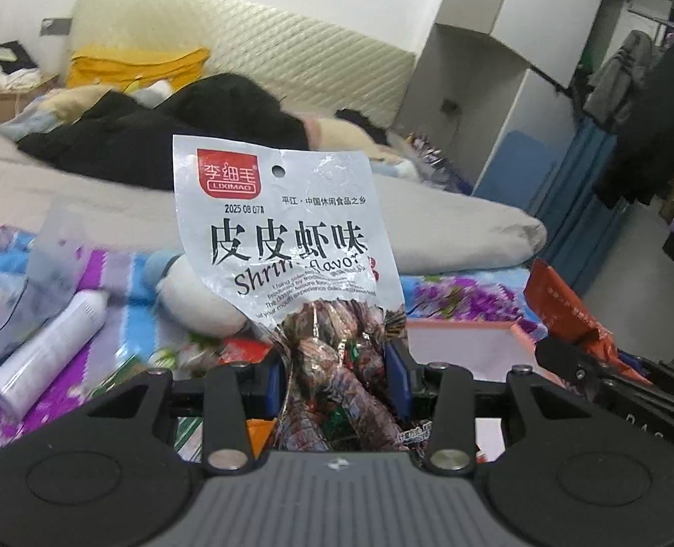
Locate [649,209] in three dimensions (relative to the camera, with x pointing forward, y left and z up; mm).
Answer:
(1740, -1966, 380)

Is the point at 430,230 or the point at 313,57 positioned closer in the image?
the point at 430,230

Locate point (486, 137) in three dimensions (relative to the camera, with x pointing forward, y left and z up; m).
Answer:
(1.944, -0.859, 0.777)

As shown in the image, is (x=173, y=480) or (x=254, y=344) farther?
(x=254, y=344)

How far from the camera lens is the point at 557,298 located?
0.187 meters

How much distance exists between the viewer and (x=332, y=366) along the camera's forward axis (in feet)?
0.453

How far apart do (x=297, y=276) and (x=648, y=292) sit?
2570mm

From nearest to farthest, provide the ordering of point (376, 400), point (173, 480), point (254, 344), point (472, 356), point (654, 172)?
point (173, 480), point (376, 400), point (254, 344), point (472, 356), point (654, 172)

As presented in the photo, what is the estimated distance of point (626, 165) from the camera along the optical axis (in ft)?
3.842

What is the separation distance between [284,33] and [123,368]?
1727 mm

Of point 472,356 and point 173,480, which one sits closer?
point 173,480

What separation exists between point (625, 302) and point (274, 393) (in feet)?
8.746

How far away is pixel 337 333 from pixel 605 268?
8.735 feet

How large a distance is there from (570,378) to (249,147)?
0.205 meters

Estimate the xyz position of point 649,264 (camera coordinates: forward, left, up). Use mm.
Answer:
(1777, -1975, 37)

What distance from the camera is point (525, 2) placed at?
52.72 inches

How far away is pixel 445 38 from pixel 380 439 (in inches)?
90.64

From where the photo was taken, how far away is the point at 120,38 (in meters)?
1.268

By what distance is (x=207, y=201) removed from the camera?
0.526 feet

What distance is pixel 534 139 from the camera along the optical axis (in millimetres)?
1687

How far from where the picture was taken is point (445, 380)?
9.7cm

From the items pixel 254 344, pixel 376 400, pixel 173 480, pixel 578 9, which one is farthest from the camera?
pixel 578 9

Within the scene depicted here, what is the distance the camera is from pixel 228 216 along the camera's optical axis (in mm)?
164
